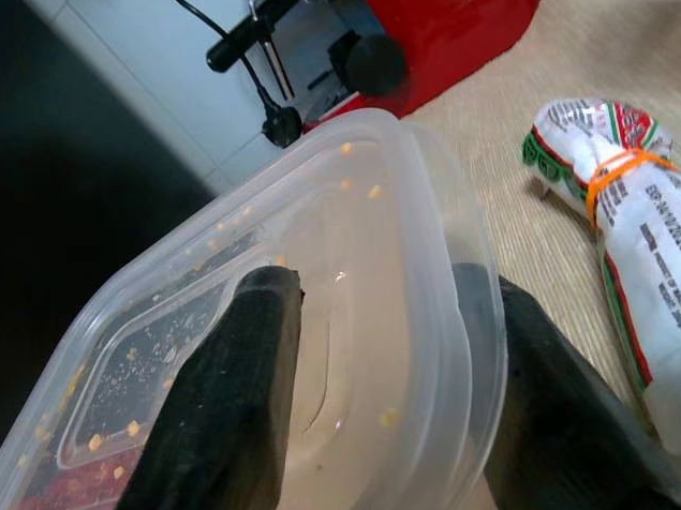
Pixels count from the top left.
Depth reading at the surface at column 167, row 41? (Unit: m) Digits only.
0.604
Could you check if the surface at column 532, row 285 is closer to the camera than 0.07 metres? (Y/N)
N
Depth of the surface at column 461, row 125 from the viewer? (Unit: m) Digits only.
0.291
How far off is the surface at column 509, row 124 from whoever took this picture? (Unit: m) Digits only.
0.247
